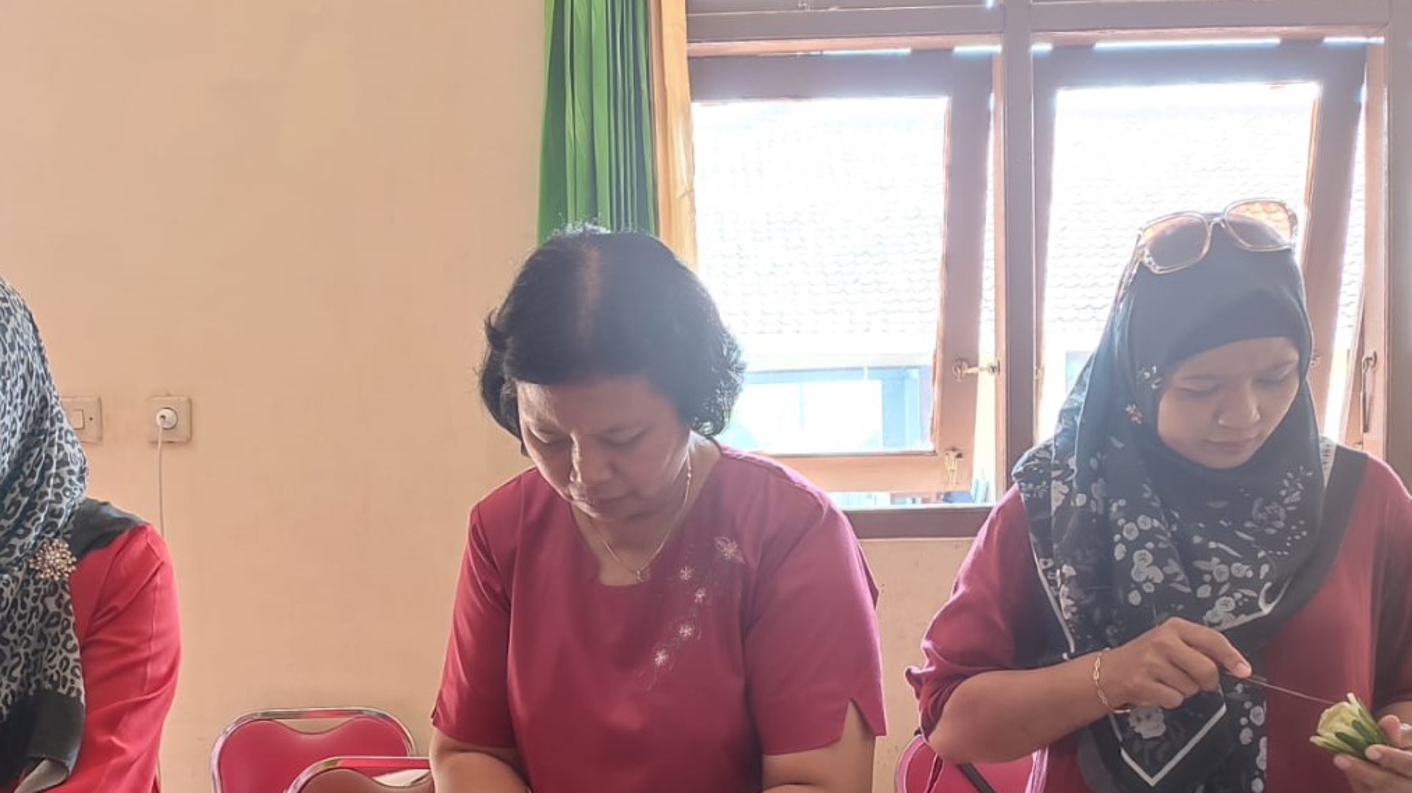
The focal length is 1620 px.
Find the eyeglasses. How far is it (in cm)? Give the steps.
Position in the image: (1199, 228)
Edges: (1128, 260), (1294, 214)
Apparent size = sqrt((1294 - 1128)**2 + (260 - 214)**2) = 172 px
Physical size ~ 15.4 cm
Distance from the camera = focal length * physical size / apparent size = 1620 * 15.4 / 172 = 145.0 cm
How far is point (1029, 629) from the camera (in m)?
1.608
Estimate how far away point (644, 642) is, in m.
1.544
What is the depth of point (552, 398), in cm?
141.8
